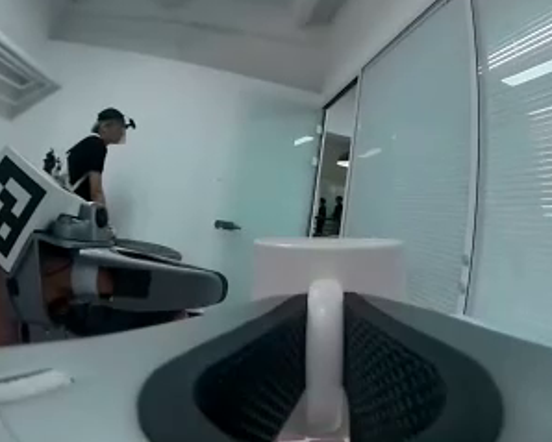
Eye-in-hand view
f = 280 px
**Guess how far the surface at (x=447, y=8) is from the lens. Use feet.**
about 3.2 ft

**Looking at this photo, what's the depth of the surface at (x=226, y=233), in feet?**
about 9.8 ft

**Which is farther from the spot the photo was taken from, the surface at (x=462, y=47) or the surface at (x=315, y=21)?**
the surface at (x=315, y=21)

